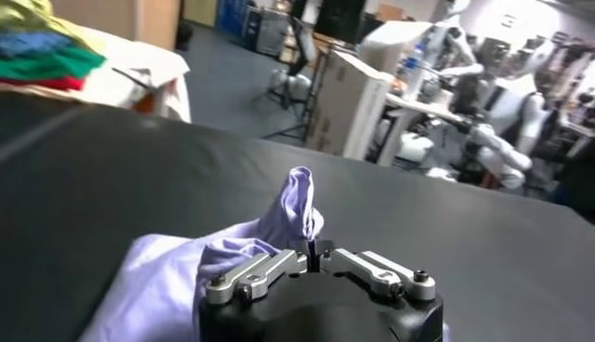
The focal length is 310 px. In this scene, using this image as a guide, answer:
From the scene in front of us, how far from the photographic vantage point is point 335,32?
212.5 centimetres

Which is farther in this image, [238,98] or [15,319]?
[238,98]

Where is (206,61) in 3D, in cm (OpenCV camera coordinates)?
(-127.1, -153.3, 425.0)

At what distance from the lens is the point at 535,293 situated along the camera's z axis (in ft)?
1.497

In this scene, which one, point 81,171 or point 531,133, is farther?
point 531,133

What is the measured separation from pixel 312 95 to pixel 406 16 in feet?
11.982

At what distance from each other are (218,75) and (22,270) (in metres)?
3.862

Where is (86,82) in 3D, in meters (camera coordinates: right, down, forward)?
(-0.448, -0.190, 0.643)

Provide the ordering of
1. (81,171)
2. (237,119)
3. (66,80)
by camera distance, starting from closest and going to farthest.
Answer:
1. (81,171)
2. (66,80)
3. (237,119)

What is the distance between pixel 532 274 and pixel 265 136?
2.318m

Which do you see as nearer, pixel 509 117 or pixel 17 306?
pixel 17 306

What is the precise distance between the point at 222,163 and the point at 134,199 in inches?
6.54

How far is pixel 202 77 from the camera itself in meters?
3.575

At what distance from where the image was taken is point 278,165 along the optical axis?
1.874ft

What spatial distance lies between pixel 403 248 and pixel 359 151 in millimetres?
1043

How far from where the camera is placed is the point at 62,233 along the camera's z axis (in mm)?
319

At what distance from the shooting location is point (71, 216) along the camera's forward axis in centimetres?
34.2

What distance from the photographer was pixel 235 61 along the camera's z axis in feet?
15.493

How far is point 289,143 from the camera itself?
8.665 feet

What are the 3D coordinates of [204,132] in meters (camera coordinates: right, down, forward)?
(-0.184, -0.078, 0.605)

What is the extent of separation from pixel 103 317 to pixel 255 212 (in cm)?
22.8

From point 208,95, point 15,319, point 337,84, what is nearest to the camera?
point 15,319

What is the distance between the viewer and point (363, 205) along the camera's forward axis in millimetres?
535
